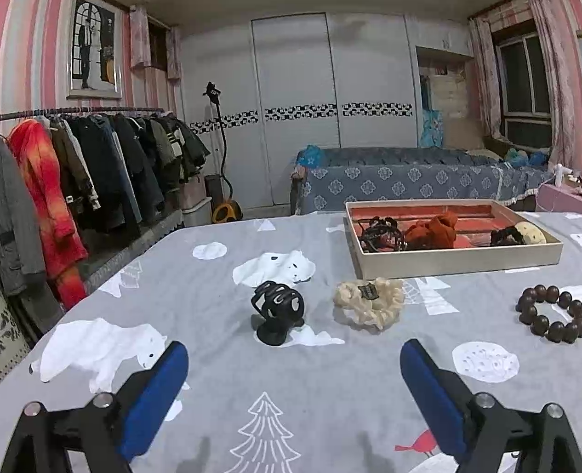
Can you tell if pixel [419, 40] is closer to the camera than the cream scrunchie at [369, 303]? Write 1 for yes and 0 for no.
0
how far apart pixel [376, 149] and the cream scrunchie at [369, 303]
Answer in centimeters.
They're about 332.8 cm apart.
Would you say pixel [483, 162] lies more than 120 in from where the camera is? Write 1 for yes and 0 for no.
0
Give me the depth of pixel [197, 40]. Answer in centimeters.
Somewhere near 289.6 cm.
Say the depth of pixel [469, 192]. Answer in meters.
Pixel [469, 192] sits about 1.468 m away.
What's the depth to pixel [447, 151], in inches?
It's about 118.1 in away.
